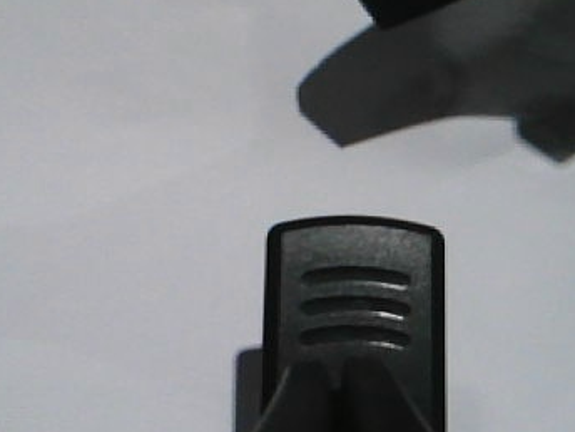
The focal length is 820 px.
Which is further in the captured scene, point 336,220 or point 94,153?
point 94,153

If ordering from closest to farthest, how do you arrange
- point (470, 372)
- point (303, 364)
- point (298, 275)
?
1. point (303, 364)
2. point (298, 275)
3. point (470, 372)

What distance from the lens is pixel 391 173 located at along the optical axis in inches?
9.98

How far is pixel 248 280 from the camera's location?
0.234m

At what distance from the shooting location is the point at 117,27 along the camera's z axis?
0.281m

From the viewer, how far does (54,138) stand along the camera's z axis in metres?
0.258

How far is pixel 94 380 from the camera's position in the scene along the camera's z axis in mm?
219

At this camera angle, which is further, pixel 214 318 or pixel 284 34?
pixel 284 34

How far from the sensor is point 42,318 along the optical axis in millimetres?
228

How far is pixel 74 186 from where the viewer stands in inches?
9.81

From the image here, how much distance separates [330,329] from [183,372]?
9.2cm

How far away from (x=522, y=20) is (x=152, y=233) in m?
0.146

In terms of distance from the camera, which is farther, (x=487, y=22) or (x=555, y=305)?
(x=487, y=22)

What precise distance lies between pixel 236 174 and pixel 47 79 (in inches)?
2.79

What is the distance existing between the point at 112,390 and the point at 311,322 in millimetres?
98

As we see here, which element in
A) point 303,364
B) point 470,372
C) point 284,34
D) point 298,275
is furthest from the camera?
point 284,34

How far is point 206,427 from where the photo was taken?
212mm

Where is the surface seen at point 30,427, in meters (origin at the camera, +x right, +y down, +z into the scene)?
(-0.065, 0.053, 0.214)

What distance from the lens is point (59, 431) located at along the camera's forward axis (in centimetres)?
21.3

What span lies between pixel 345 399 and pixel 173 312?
132 millimetres

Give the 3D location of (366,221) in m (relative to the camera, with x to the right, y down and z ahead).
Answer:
(0.014, 0.001, 0.145)

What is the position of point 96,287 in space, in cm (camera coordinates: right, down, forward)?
(-5.3, 2.0, 23.3)

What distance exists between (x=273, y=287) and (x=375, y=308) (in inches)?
0.71
